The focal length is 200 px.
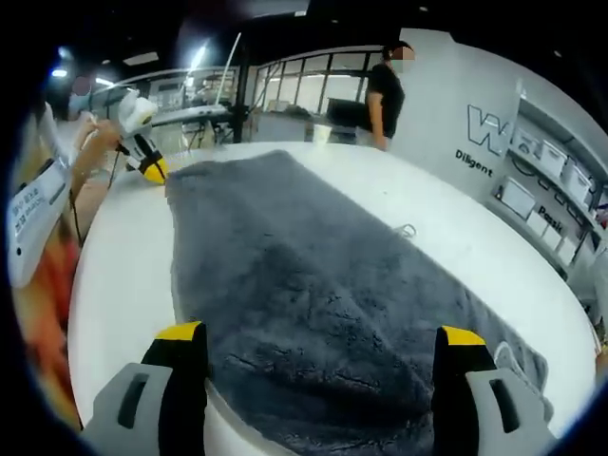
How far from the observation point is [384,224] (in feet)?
1.012

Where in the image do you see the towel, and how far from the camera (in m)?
[313,285], 0.186 m

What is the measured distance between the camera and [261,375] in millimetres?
109

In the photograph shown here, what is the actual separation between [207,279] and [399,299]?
189 millimetres

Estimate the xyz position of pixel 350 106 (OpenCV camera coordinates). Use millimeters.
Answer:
(597, -2189, 2853)

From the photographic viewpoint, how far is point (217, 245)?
0.204 meters

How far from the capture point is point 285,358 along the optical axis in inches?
4.87

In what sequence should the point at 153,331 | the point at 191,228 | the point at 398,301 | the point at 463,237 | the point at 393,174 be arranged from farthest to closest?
the point at 393,174 > the point at 463,237 > the point at 191,228 > the point at 398,301 > the point at 153,331

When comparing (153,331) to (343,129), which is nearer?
(153,331)

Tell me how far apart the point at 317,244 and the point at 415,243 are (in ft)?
0.525

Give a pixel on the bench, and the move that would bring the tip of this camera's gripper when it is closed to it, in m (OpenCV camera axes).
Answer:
(446,228), offset (0.271, -0.073, 0.235)

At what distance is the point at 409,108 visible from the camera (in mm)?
2003

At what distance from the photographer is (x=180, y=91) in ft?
9.877

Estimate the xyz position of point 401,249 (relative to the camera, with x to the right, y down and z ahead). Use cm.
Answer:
(12.0, 1.8, 26.1)

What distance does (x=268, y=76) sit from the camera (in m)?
4.355

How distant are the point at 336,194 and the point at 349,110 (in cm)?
326.3

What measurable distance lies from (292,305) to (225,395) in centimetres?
9.4

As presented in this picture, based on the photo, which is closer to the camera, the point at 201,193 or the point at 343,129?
the point at 201,193

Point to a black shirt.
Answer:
(385, 95)

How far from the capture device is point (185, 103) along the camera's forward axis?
10.442 feet
